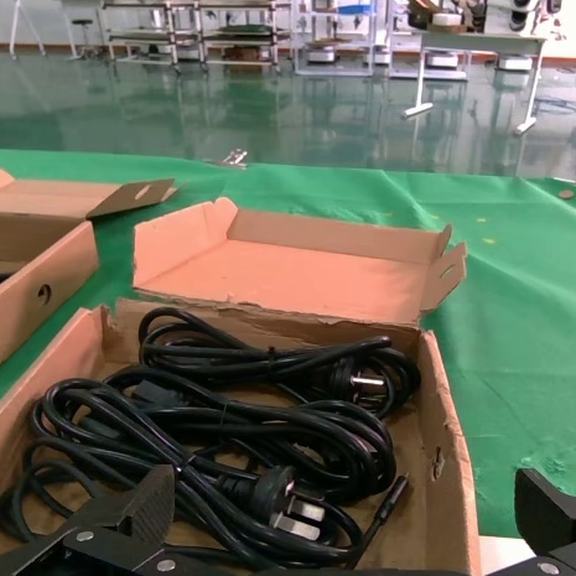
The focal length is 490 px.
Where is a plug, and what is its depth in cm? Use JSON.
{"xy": [270, 501], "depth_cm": 23.2}
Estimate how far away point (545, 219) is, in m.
0.588
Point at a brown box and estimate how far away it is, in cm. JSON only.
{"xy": [22, 228], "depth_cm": 47.2}
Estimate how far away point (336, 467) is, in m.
0.268
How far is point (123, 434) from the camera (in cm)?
27.0
